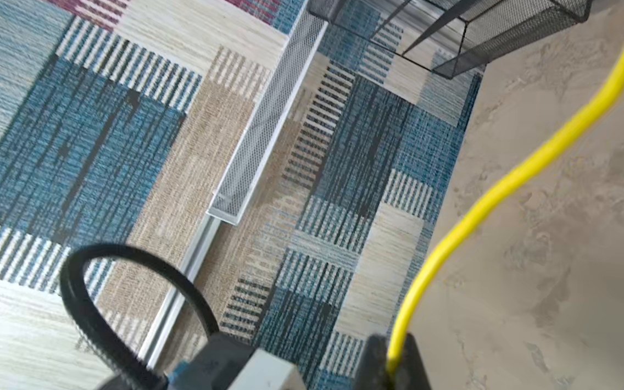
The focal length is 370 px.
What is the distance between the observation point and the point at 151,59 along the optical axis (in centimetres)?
70.3

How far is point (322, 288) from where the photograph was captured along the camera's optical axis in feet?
2.517

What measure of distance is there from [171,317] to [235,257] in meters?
0.128

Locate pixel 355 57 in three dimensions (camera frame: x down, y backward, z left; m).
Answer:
(-0.270, -0.752, -0.093)

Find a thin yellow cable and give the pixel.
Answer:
[552,141]

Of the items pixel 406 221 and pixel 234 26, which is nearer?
pixel 234 26

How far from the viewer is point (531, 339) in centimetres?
40.3

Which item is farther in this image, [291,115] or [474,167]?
[291,115]

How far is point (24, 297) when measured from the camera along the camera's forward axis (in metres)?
0.702

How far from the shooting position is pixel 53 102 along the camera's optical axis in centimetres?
68.9

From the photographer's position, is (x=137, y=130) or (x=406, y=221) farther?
(x=406, y=221)

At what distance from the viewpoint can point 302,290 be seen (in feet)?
2.499

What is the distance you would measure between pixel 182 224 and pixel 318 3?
432mm

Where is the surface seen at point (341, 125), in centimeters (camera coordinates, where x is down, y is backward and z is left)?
(-13.4, -75.5, -6.5)

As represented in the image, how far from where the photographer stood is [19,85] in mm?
682

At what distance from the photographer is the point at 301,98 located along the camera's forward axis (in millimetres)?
741

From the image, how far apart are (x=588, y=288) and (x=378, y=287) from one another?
0.465 meters

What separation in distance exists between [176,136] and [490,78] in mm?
606
